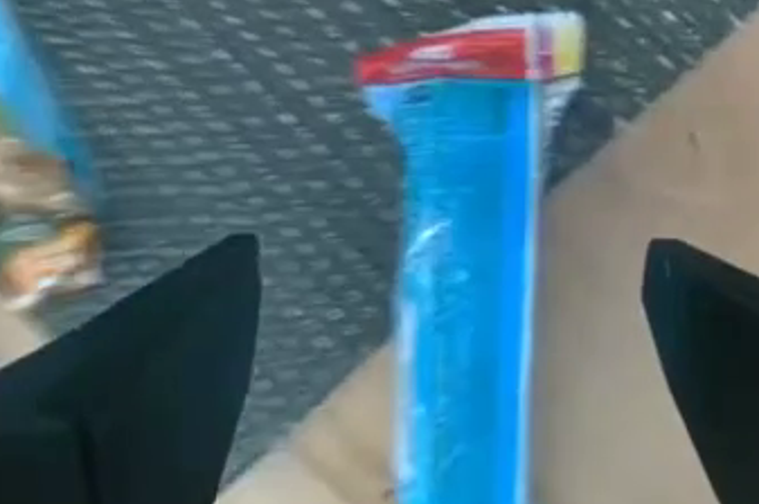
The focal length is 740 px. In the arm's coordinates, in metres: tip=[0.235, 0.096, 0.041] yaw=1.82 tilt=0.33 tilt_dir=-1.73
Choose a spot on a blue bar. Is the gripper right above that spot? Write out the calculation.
Blue bar: pixel (467, 286)
Spot straight below the gripper: (467, 274)
Error right in the image ~ 0.000 m
Error up in the image ~ -0.002 m
Image right, in the arm's axes = (cos(yaw), sin(yaw)) = (cos(1.82), sin(1.82)) = (-0.247, 0.969)
Image up, in the arm's axes = (-sin(yaw), cos(yaw)) = (-0.969, -0.247)
Move = error right * image right + error up * image up = 0.000 * (-0.247, 0.969) + (-0.002) * (-0.969, -0.247) = (0.002, 0.000) m
New position = tip + move = (0.235, 0.096) + (0.002, 0.000) = (0.237, 0.096) m
Distance to move = sqrt(0.002**2 + 0.000**2) = 0.002 m
Lined up (within 0.02 m)? 0.002 < 0.02, so yes
